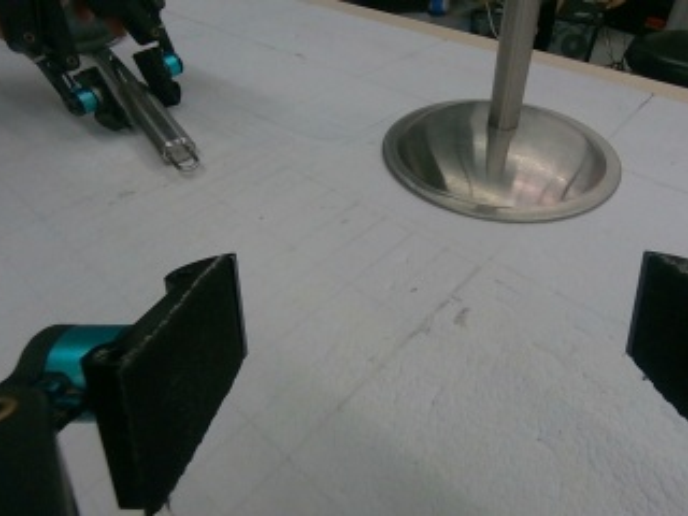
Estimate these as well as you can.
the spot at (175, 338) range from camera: 3.0in.
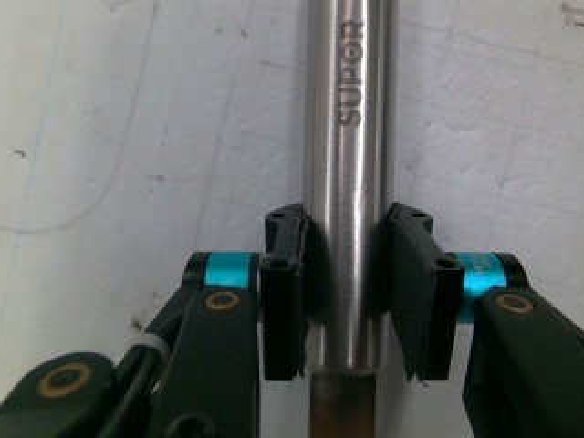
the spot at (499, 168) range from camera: 4.1in.
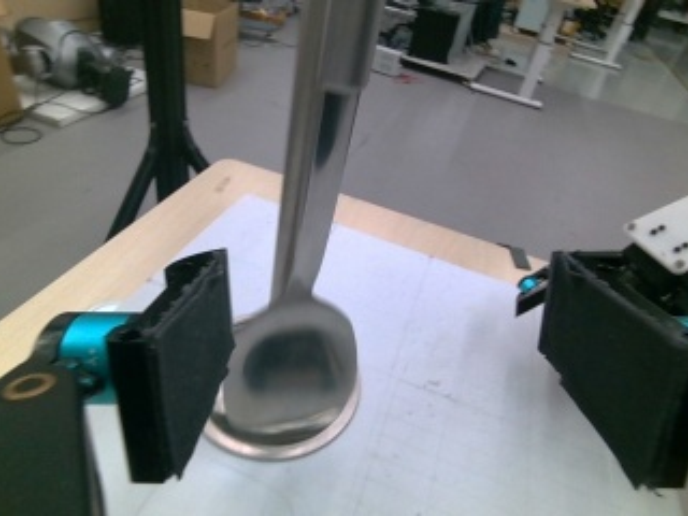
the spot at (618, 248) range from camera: 76.6in.
